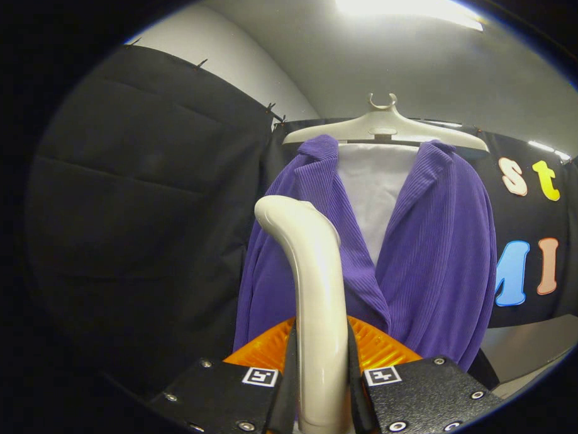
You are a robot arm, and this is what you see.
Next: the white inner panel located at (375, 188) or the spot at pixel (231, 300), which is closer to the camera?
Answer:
The white inner panel located at (375, 188).
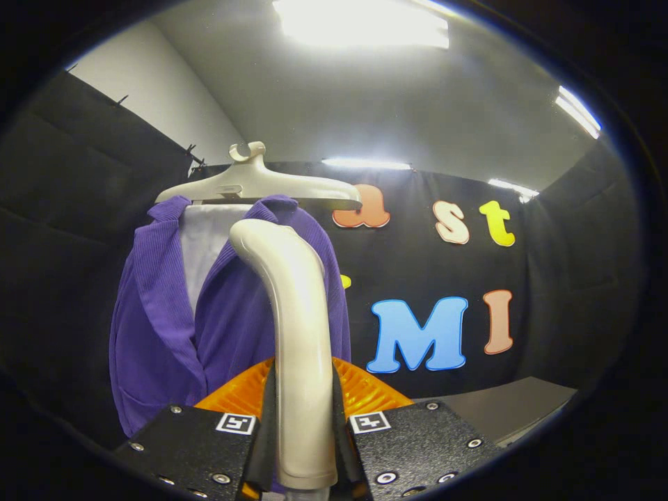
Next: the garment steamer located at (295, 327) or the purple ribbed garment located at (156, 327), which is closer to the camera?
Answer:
The garment steamer.
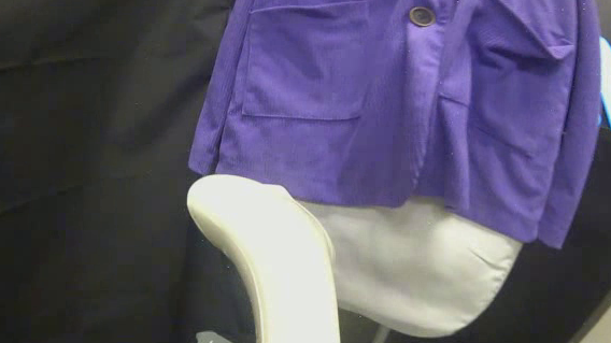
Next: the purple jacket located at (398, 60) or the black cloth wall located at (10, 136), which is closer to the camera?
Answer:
The purple jacket.
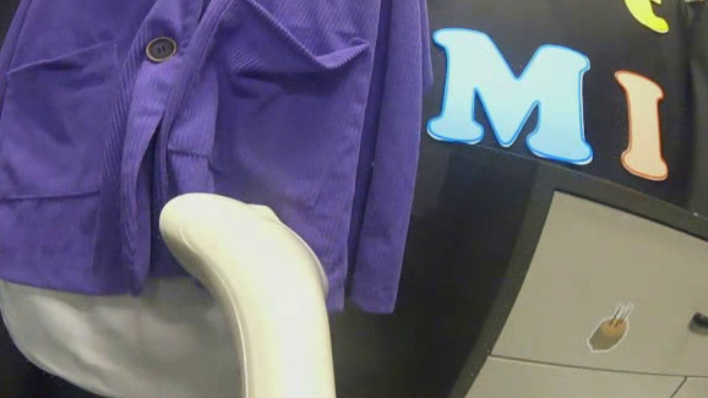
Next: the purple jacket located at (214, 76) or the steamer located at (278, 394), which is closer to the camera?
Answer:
The steamer.
